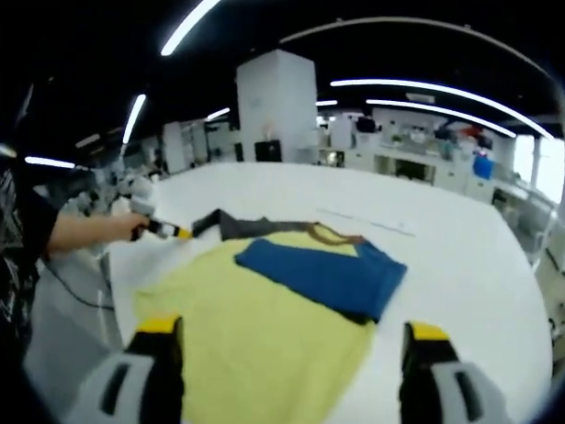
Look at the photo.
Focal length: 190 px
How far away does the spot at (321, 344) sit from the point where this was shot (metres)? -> 0.183
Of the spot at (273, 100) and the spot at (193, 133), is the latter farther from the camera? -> yes
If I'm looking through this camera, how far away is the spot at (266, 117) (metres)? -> 2.813
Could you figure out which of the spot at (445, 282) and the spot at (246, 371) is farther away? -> spot at (445, 282)
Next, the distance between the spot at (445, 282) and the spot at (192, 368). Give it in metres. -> 0.396
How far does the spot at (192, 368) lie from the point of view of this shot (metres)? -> 0.157
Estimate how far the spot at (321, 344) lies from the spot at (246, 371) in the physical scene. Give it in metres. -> 0.093
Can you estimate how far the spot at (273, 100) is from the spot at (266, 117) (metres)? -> 0.308
